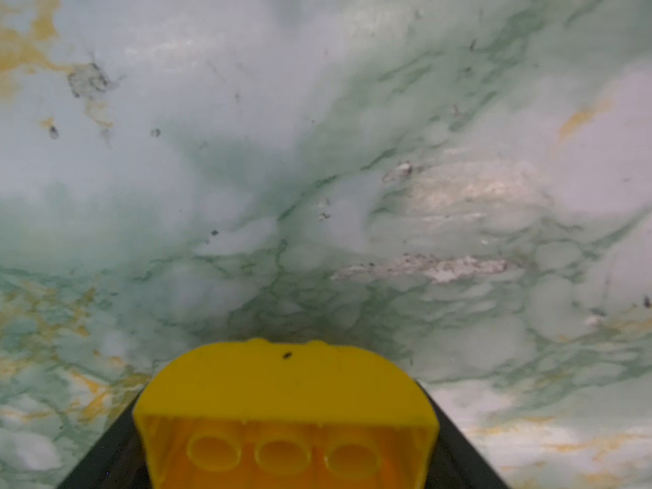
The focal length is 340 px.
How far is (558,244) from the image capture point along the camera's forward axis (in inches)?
3.83

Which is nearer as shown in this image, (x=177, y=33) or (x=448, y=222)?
(x=177, y=33)

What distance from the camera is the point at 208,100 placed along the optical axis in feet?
0.24

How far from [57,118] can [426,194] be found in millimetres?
91

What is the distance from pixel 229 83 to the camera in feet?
0.23

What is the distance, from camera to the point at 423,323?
0.11 metres

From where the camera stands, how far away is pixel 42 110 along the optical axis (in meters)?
0.07

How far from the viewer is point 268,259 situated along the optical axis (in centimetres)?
9.4

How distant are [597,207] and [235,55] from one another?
0.304 feet

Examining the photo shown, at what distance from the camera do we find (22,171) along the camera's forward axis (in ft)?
0.25

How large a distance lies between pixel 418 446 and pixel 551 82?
3.07 inches

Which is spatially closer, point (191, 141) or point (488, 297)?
point (191, 141)

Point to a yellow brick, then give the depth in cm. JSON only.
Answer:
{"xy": [280, 372], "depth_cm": 8.4}

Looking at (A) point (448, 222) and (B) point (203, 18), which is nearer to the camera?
(B) point (203, 18)

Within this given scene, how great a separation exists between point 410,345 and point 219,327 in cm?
5.7

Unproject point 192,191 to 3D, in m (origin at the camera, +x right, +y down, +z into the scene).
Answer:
(-0.034, -0.013, 0.083)

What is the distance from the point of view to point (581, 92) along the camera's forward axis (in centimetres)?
7.9

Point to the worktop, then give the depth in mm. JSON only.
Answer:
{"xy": [246, 128], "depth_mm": 77}

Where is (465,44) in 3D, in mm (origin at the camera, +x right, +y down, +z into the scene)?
(29, -39, 72)
